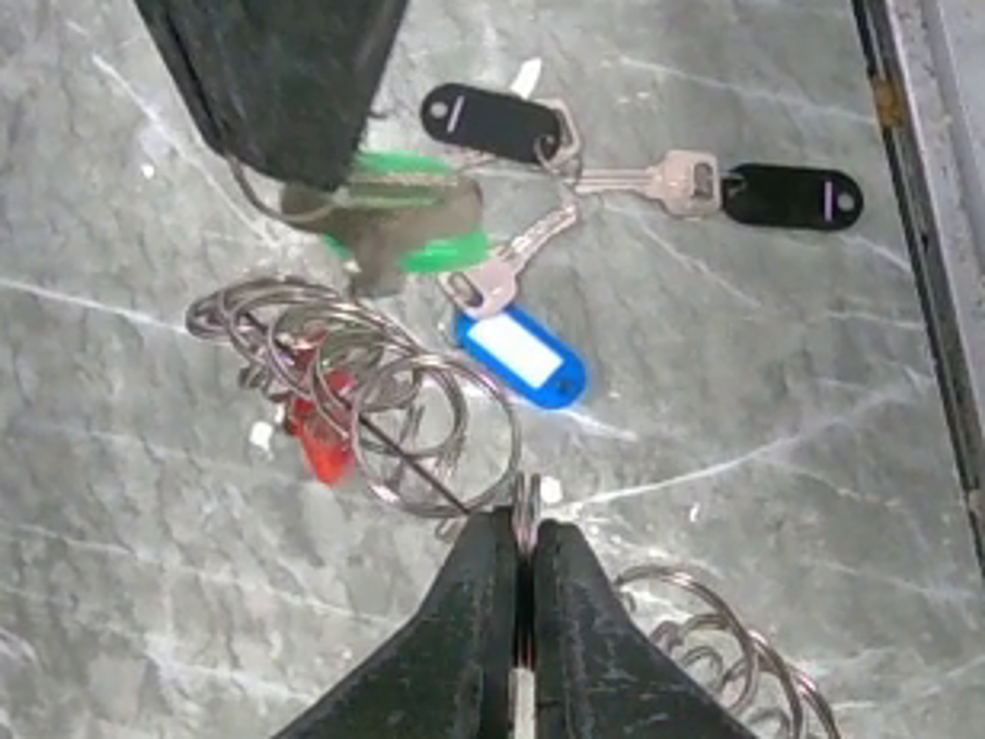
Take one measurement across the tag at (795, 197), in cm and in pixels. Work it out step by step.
Physical span ≈ 4.9 cm
Edges: (723, 191), (863, 204)
Span in pixels = √((863 − 723)² + (204 − 191)²) = 141 px
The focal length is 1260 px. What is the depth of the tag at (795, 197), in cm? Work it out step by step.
Distance from the camera = focal length × physical span / span in pixels = 1260 × 4.9 / 141 = 43.8 cm
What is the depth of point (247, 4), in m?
0.120
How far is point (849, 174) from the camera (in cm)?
43.2
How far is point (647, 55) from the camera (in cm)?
43.7
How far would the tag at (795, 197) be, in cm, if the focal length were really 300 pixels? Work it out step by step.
Distance from the camera = focal length × physical span / span in pixels = 300 × 4.9 / 141 = 10.4 cm
